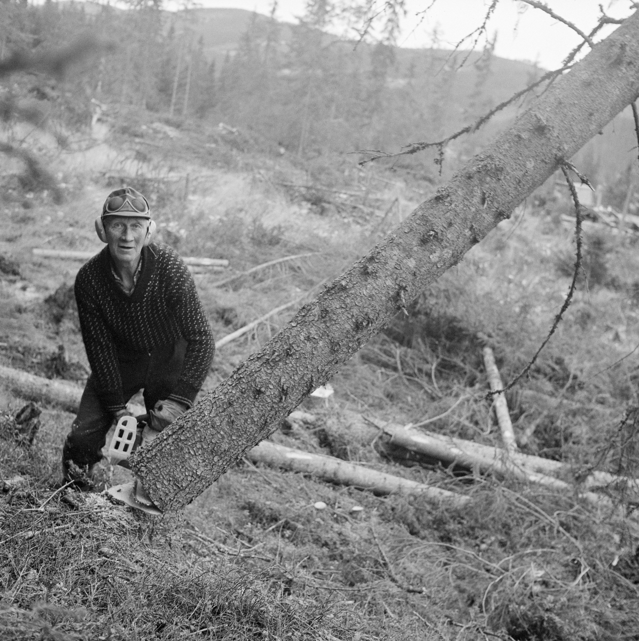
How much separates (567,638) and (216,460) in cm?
263

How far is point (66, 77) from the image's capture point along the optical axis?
3012 mm

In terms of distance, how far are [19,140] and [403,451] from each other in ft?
13.6

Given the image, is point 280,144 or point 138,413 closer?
point 138,413

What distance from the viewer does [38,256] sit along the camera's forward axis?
29.7 feet

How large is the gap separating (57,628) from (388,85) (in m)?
34.7

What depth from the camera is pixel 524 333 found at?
816cm

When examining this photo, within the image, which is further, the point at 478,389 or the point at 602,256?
the point at 602,256

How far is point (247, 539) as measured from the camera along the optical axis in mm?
3969

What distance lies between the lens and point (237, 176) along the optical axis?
17.6 meters

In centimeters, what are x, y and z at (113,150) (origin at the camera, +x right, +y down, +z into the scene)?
(-573, -472, 1719)

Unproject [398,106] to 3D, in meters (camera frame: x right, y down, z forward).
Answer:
(4.06, -10.98, 31.72)

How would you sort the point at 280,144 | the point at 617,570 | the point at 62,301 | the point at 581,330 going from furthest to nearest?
1. the point at 280,144
2. the point at 581,330
3. the point at 62,301
4. the point at 617,570

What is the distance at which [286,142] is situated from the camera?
28.2 m

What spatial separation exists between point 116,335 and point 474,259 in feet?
24.8

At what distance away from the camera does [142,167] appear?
1462cm

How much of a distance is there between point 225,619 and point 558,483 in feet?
13.4

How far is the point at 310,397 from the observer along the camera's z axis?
20.7 feet

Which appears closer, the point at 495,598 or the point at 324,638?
the point at 324,638

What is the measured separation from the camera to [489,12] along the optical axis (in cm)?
322

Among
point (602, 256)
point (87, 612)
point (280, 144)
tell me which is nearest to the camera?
point (87, 612)

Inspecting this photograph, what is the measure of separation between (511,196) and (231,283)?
689 cm

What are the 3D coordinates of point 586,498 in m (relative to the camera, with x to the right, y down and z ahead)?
(2.31, 1.54, 5.36)
